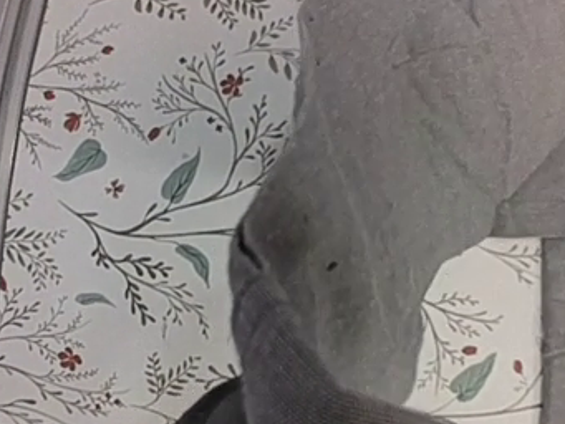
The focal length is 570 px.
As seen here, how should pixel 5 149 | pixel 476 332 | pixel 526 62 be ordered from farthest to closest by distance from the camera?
pixel 5 149 > pixel 476 332 > pixel 526 62

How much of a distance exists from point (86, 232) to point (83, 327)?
54 millimetres

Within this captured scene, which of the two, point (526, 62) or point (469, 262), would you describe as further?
point (469, 262)

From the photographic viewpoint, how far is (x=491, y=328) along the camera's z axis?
291 millimetres

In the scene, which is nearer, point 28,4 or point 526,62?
point 526,62

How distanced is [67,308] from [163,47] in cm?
16.1

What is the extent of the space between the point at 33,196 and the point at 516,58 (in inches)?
10.97

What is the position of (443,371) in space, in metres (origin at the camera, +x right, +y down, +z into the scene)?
(0.088, 0.087, 0.292)

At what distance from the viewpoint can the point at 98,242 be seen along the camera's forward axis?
309 mm

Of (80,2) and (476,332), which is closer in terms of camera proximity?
(476,332)

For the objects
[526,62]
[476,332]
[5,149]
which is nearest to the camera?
[526,62]

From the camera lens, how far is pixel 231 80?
0.311 meters

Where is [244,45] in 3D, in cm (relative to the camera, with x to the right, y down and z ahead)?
(-2.2, -9.5, 31.2)

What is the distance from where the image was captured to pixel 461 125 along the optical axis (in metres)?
0.268

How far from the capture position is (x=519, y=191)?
289 mm

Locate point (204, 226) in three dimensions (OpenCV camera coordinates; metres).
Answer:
(-0.042, 0.008, 0.306)

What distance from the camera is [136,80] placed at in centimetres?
31.5

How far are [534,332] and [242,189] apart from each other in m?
0.181

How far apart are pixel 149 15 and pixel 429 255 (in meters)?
0.211

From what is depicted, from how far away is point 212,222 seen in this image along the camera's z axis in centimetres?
30.6

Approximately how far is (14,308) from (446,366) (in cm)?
25.3

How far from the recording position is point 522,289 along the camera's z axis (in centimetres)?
29.2

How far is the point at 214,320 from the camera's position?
0.990 feet
